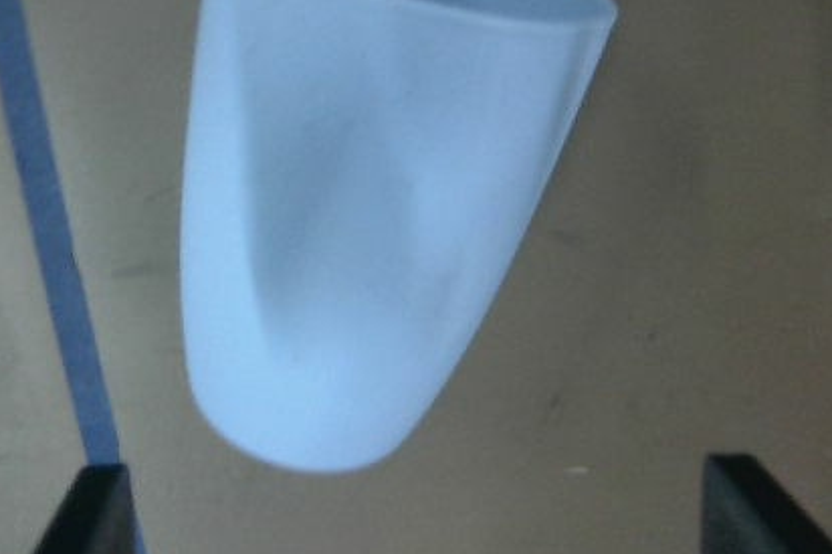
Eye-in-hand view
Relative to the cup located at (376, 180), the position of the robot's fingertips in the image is lower.
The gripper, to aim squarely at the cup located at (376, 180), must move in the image up.
